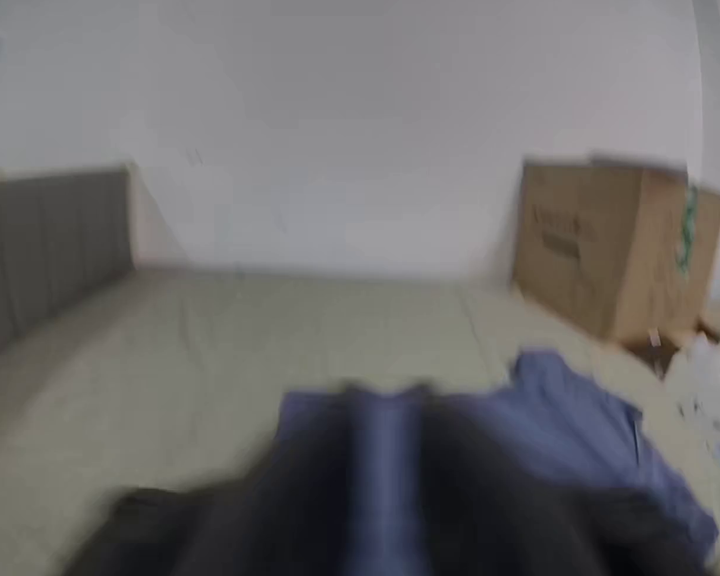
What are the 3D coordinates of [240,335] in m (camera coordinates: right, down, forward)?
(-0.287, 0.117, 0.774)

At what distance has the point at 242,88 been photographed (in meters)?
0.99

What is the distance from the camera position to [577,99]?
3.540 feet

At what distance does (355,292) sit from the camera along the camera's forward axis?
44.75 inches

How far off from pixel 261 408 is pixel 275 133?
916 millimetres

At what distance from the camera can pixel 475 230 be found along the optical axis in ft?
4.09

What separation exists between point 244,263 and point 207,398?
0.74 meters

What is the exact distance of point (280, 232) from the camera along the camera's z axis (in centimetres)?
117.9

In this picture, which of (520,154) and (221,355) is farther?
(520,154)

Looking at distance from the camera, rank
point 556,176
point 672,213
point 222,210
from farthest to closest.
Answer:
point 222,210 → point 556,176 → point 672,213

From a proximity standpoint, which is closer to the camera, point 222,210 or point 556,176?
point 556,176

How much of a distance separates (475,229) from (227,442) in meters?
1.13

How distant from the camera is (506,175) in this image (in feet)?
3.88

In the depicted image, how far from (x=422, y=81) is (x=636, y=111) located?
113.9 cm

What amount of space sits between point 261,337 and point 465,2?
4.524 ft

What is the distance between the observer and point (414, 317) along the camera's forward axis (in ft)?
3.17

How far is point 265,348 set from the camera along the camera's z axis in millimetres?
737

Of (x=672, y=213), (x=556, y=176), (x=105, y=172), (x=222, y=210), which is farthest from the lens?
(x=222, y=210)

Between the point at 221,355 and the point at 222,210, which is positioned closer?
the point at 221,355

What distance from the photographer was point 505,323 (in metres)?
0.95

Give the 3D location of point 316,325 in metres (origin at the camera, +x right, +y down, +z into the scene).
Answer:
(-0.113, 0.099, 0.870)

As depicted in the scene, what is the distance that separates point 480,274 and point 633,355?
69.0cm

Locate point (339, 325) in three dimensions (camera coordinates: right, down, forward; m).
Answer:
(-0.055, 0.099, 0.885)
